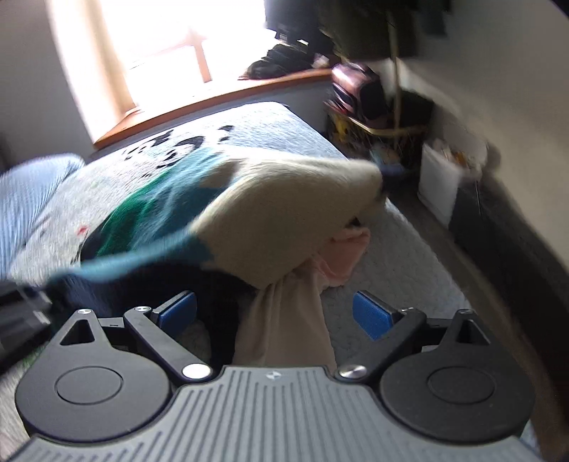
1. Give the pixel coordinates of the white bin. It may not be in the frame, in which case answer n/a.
x=441, y=178
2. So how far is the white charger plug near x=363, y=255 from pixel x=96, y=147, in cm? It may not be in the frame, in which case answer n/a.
n/a
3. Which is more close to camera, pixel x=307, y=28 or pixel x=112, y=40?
Pixel x=307, y=28
